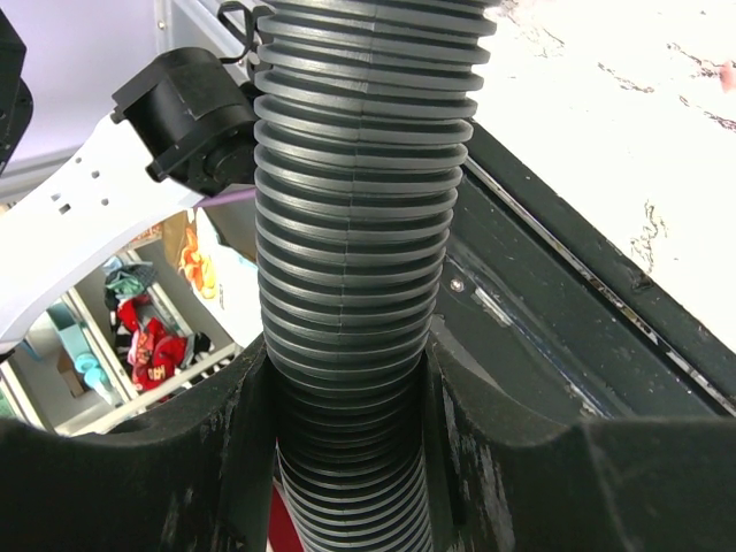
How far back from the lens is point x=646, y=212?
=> 23.4 centimeters.
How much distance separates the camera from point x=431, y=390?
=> 10.6 centimeters.
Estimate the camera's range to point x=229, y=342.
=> 192.3 centimeters.
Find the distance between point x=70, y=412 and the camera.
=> 191.5 centimeters.
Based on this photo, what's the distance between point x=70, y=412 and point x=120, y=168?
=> 208.8 centimeters.
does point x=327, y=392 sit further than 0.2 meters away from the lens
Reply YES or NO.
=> NO.
